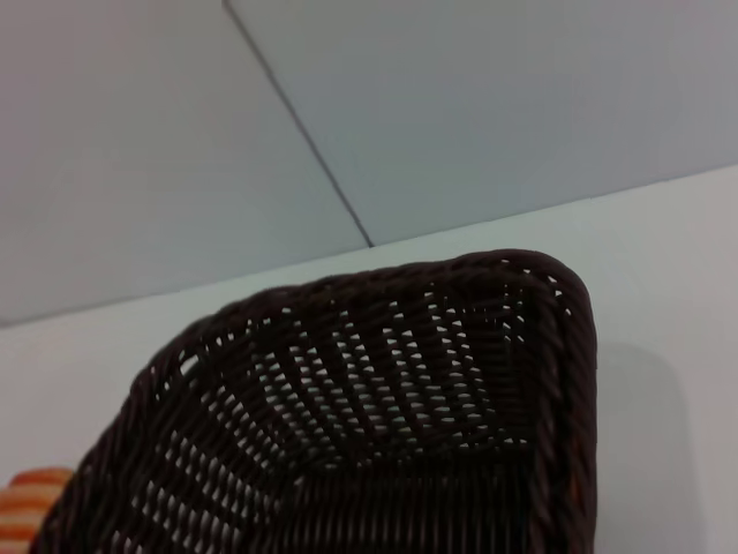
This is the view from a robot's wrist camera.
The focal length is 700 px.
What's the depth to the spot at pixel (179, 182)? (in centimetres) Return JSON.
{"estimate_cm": 50.3}

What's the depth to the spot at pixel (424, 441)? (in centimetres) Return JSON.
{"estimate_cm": 37.0}

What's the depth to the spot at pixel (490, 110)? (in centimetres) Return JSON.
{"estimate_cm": 41.9}

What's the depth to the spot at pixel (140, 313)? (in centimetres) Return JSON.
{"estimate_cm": 58.6}

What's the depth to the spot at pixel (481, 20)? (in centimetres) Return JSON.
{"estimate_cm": 37.7}

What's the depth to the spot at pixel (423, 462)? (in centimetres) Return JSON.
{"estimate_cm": 37.0}

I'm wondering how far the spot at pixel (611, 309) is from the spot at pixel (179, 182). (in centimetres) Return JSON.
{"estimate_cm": 30.6}

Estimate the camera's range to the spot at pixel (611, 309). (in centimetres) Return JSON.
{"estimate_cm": 39.9}

